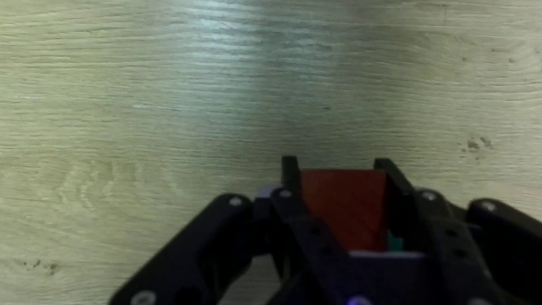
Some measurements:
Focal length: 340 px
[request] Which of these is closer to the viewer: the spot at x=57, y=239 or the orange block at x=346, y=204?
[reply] The orange block at x=346, y=204.
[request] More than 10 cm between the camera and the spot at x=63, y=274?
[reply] Yes.
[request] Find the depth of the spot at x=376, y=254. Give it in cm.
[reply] Roughly 9.8 cm.
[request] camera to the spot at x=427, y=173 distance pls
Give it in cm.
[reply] Roughly 24.3 cm.
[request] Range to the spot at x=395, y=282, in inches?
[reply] Roughly 3.4 in.
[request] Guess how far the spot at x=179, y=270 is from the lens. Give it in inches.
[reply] Roughly 3.4 in.
